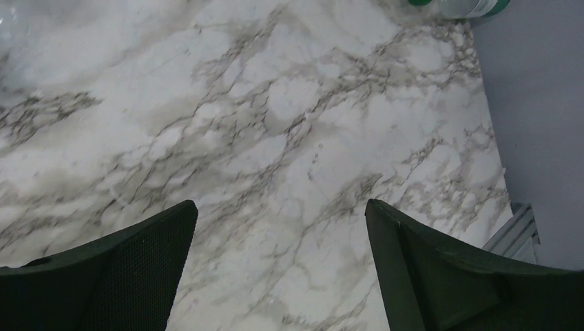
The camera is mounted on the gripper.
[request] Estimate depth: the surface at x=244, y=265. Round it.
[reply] 28cm
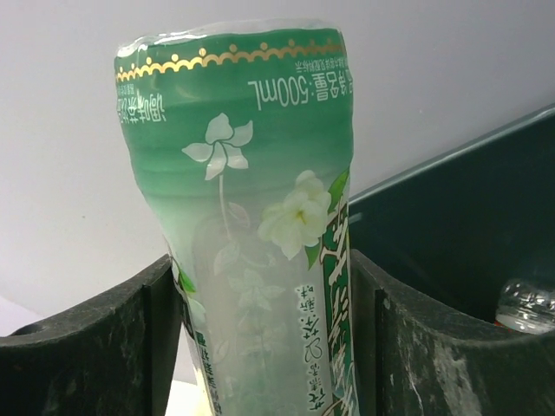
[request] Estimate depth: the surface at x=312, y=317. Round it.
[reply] 11cm
